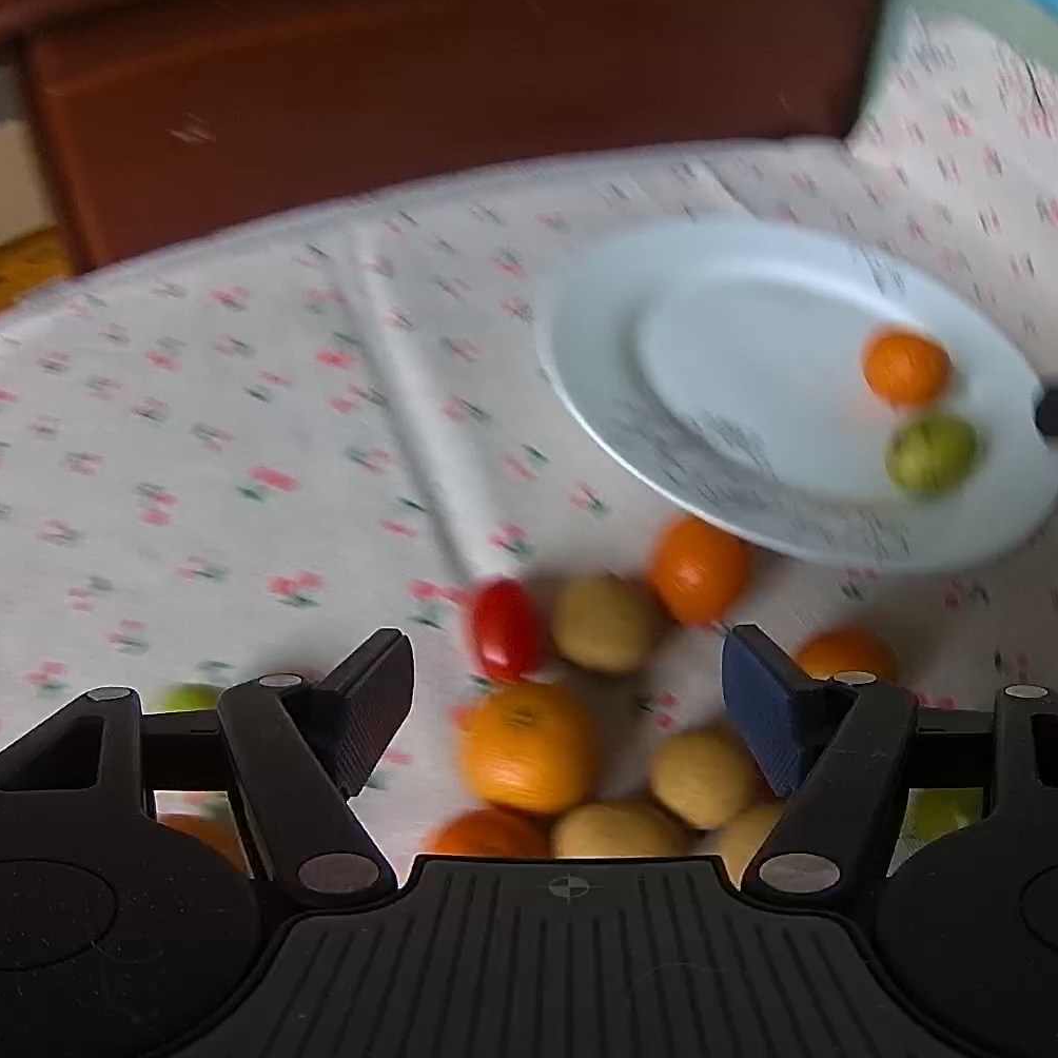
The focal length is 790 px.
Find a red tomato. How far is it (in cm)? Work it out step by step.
Location: (503, 612)
Edge pixels: (471, 639), (540, 622)
Span in the image = sqrt((540 - 471)**2 + (639 - 622)**2) = 71 px
Real span ~ 1.9 cm
Distance = focal length * real span / span in the image = 790 * 1.9 / 71 = 21.1 cm
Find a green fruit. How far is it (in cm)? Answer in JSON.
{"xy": [929, 455], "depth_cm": 24.2}
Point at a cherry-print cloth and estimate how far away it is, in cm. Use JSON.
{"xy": [245, 451], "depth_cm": 26.1}
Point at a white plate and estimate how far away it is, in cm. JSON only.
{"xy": [702, 347], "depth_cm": 30.3}
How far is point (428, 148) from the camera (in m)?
0.350
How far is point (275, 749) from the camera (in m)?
0.081
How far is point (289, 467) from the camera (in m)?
0.257
